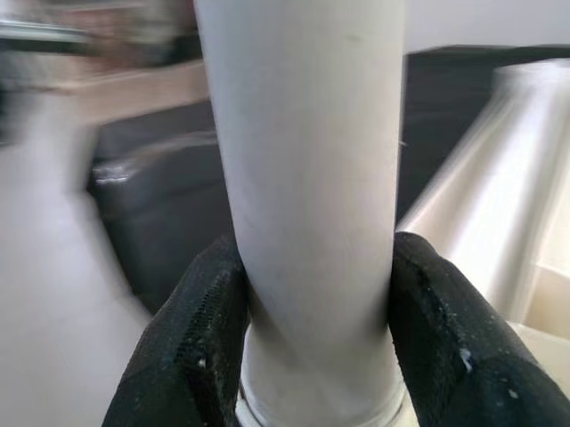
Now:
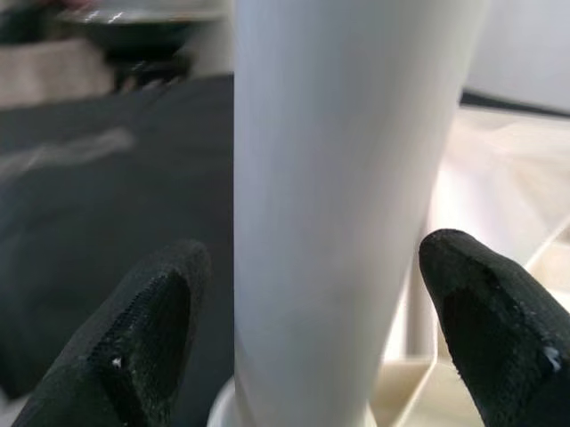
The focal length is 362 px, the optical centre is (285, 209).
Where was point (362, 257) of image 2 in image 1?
moved
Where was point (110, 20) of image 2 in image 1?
hidden
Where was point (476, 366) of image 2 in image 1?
on the gripper
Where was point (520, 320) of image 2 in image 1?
on the gripper
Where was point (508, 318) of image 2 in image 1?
on the gripper
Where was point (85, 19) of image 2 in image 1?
hidden
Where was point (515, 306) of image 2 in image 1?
on the gripper
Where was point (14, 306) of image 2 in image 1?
[144, 251]
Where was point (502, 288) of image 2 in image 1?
on the gripper
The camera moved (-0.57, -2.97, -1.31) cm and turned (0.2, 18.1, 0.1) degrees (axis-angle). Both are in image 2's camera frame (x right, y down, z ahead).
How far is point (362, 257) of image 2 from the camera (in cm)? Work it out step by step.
In image 1: it moved, so can't triangulate
Depth by eye ≈ 8.0 cm
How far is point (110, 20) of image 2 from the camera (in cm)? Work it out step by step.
In image 1: hidden, so can't triangulate
Depth by eye ≈ 83.7 cm
